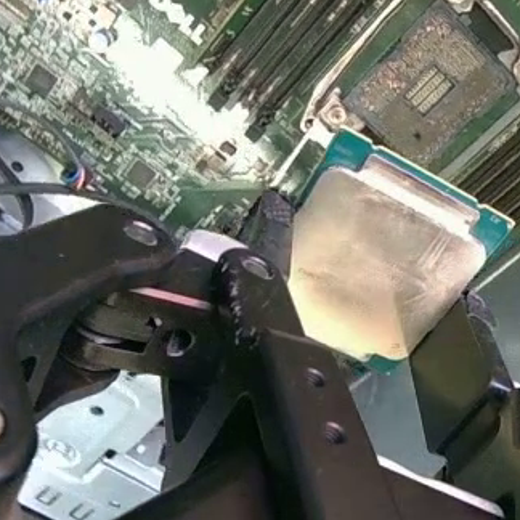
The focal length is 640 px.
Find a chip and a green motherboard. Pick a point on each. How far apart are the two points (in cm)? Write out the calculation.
Chip: pixel (442, 77), depth ≈ 27.6 cm
Green motherboard: pixel (203, 61), depth ≈ 27.2 cm
Difference in the image plane ≈ 10.3 cm
Depth difference = 27.6 − 27.2 = 0.4 cm
Distance = √(difference in the image plane² + depth difference²) = √(10.3² + 0.4²) = 10.3 cm
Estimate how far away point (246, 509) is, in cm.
7.1
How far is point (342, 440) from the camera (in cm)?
7.9
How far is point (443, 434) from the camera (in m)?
0.13
